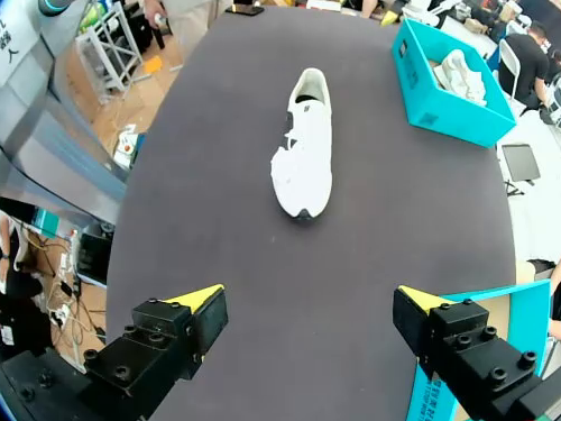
Operator: Tell me the distance from the camera to pixel <384, 197>. Give it in cm.
Robot: About 43.9 centimeters.
Operator: Depth estimate for pixel <240, 136>, please. Give it in cm.
Robot: About 48.6 centimeters.
Operator: What's the depth to pixel <415, 225>? Give it in cm.
Robot: About 42.0 centimeters.
Operator: Checking: how far is pixel <347, 175> from my camera right now? Give it in cm.
Robot: About 45.4 centimeters.
Operator: Let me know the depth of pixel <148, 225>. Give it in cm.
Robot: About 43.0 centimeters.
Operator: If I'm looking through this camera, how far away is pixel <435, 209>? Give it in cm.
Robot: About 42.9 centimeters.
Operator: What's the camera depth reading for pixel <275, 245>? Give it in cm.
Robot: About 41.6 centimeters.
